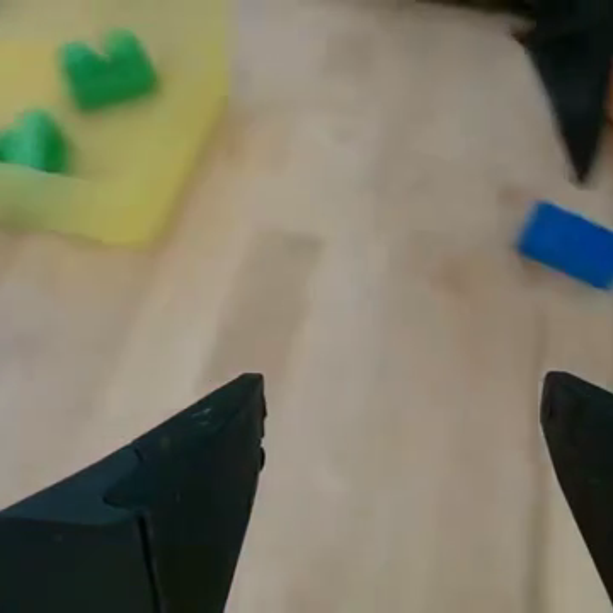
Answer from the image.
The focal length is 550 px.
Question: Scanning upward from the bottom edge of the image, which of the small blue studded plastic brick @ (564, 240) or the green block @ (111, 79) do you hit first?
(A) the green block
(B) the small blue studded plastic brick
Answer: (B) the small blue studded plastic brick

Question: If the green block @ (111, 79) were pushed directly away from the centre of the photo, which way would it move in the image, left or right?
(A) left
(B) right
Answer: (A) left

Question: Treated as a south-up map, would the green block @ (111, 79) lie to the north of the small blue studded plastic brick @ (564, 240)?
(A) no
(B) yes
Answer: (A) no

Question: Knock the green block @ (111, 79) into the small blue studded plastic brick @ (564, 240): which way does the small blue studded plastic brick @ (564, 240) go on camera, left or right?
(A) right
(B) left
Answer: (A) right

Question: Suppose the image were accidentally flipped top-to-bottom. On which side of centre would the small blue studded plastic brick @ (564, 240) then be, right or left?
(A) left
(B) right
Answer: (B) right

